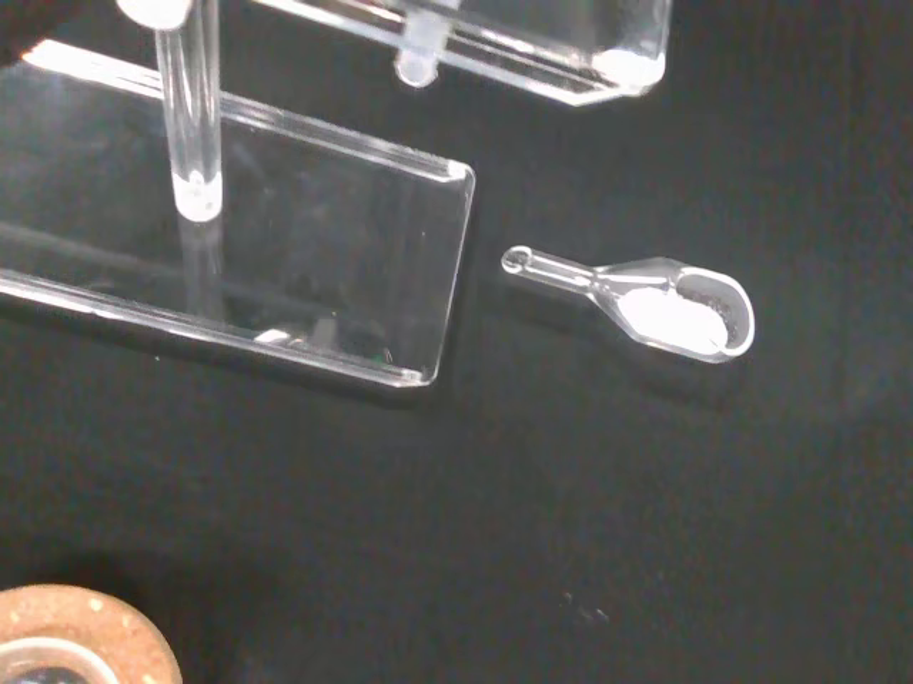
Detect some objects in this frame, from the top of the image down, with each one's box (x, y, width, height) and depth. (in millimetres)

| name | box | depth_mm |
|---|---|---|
| clear plastic tray | [253, 0, 419, 105] | 160 |
| glass test tube | [155, 0, 68, 222] | 226 |
| clear plastic tray | [0, 41, 474, 347] | 331 |
| clear scoop with powder | [502, 247, 253, 116] | 353 |
| round cork ring | [0, 584, 181, 100] | 254 |

